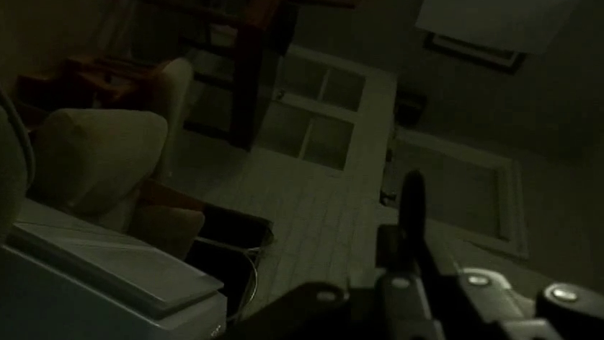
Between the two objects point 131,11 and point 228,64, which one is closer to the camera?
point 131,11

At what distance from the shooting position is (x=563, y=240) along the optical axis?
9.629ft

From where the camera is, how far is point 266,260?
2149 millimetres

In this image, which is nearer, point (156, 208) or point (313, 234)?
point (156, 208)

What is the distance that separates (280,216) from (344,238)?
0.983 ft

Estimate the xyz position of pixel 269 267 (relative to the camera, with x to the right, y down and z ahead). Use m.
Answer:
(-0.133, 0.396, 2.129)

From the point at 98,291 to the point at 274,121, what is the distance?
7.843 ft

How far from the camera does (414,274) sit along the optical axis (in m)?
0.131

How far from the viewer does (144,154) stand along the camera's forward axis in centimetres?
127.6

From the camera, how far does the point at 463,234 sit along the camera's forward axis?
9.143 feet

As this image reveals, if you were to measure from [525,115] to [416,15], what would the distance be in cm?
93.4

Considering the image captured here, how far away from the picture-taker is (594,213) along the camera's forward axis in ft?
9.855

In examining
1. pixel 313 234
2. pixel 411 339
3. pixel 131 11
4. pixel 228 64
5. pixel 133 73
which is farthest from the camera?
pixel 228 64

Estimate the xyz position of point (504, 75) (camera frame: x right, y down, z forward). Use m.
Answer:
(1.165, -0.540, 3.059)

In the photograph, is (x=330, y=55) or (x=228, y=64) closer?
(x=228, y=64)

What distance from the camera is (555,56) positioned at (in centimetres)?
291.9

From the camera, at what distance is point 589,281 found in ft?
9.085

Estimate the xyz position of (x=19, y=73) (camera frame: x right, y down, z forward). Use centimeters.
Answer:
(-77.4, -26.3, 147.7)

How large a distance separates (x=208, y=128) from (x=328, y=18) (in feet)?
3.532

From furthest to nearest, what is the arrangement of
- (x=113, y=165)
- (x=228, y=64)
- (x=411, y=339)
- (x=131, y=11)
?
(x=228, y=64), (x=131, y=11), (x=113, y=165), (x=411, y=339)

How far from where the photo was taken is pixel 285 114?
9.499 ft

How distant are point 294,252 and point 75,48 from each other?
1.118 m

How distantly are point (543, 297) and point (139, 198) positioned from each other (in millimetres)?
1423
